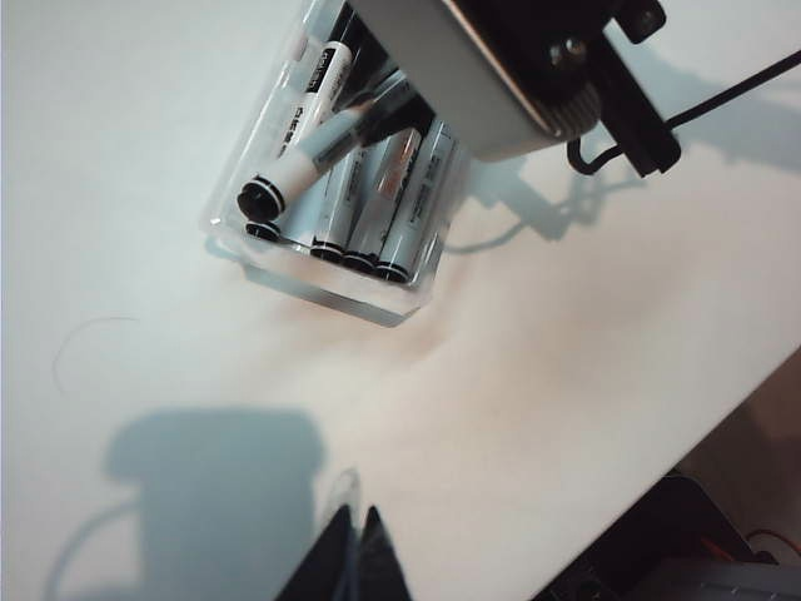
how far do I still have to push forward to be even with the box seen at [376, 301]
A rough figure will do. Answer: 0.15 m
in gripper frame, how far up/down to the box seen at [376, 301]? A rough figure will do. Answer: down 0.04 m
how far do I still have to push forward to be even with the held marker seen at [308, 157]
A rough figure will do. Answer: 0.14 m
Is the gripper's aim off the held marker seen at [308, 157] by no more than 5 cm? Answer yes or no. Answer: yes
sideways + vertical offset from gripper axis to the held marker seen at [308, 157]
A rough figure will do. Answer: left 0.03 m; up 0.03 m
